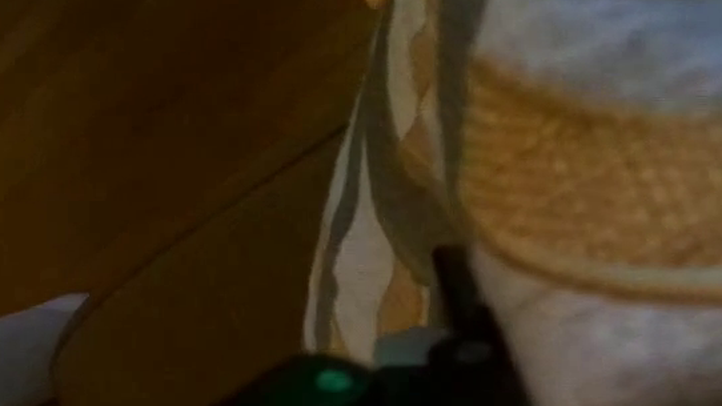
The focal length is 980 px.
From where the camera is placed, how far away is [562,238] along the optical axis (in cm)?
12.4

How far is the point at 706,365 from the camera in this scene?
11.2 centimetres

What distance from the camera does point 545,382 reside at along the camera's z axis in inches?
4.72

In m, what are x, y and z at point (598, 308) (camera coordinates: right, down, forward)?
(0.028, 0.013, 0.119)

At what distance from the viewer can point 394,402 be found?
0.126m

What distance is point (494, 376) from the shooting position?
125mm

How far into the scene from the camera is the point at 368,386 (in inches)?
4.77

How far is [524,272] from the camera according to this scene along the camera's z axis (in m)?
0.126

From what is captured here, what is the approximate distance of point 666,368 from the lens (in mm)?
113

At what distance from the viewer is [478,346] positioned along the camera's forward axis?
0.434ft
